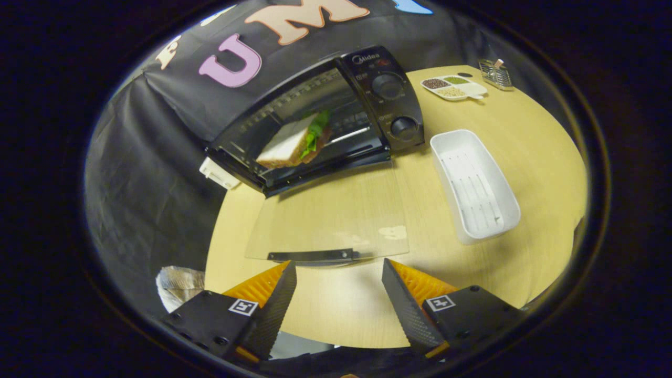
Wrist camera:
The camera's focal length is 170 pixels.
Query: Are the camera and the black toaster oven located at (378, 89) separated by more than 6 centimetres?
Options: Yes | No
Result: Yes
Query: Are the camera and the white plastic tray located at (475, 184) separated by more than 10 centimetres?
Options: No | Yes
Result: Yes
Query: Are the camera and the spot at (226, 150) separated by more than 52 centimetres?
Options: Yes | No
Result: No
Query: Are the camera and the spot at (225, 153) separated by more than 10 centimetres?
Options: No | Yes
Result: Yes
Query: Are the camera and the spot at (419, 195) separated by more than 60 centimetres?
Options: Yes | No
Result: No
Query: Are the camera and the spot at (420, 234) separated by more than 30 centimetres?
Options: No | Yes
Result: No
